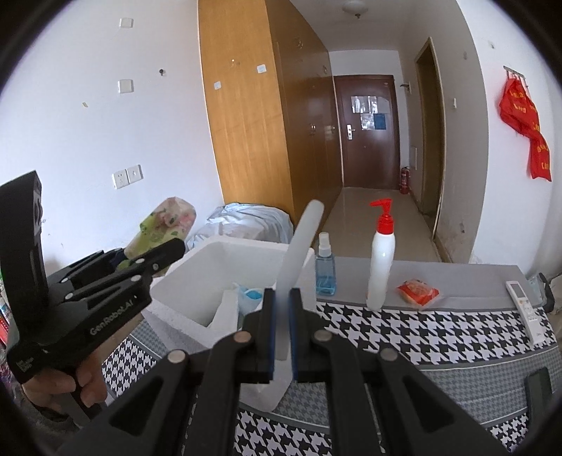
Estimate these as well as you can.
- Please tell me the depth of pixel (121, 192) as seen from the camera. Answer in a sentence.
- From the lens, pixel (121, 192) is about 86.9 centimeters away.
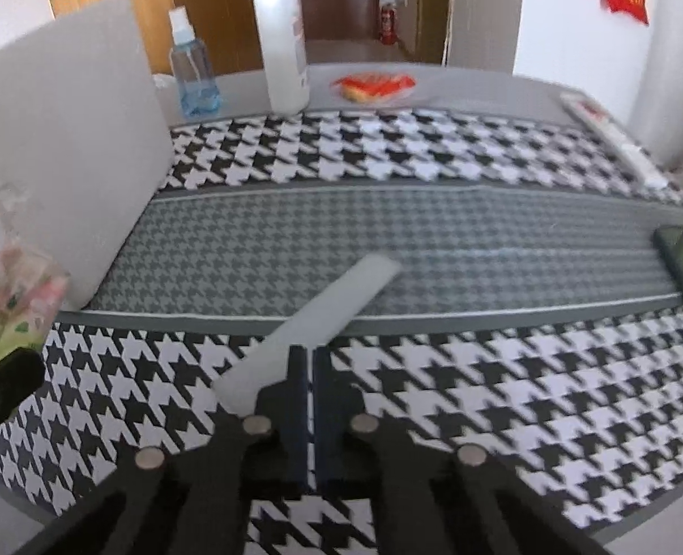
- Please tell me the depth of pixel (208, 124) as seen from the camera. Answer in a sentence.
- From the lens, pixel (208, 124) is about 31.2 centimeters away.
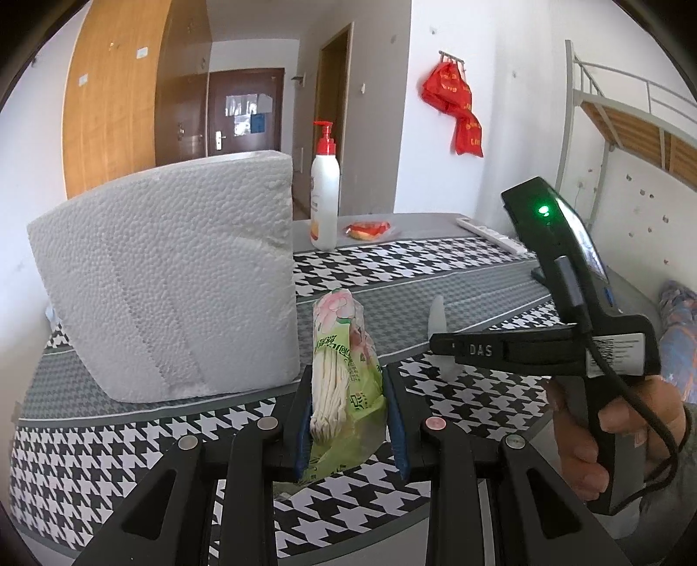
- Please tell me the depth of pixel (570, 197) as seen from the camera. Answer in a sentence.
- From the lens, pixel (570, 197) is about 153.3 centimeters away.
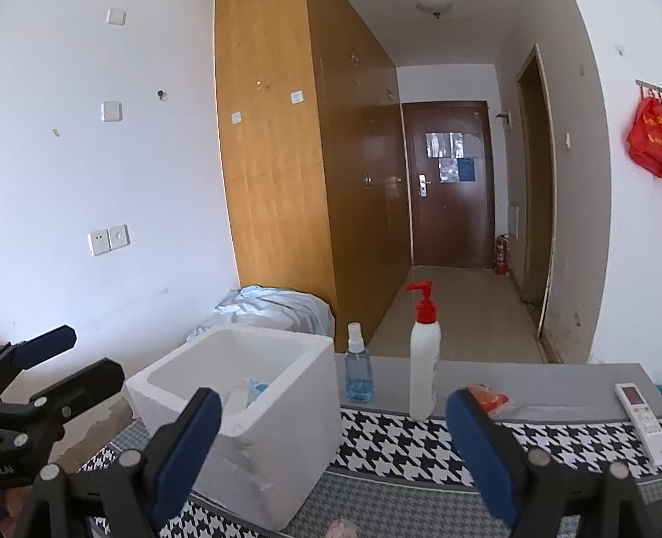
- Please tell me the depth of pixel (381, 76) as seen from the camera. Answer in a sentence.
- From the lens, pixel (381, 76) is about 256.0 centimeters away.
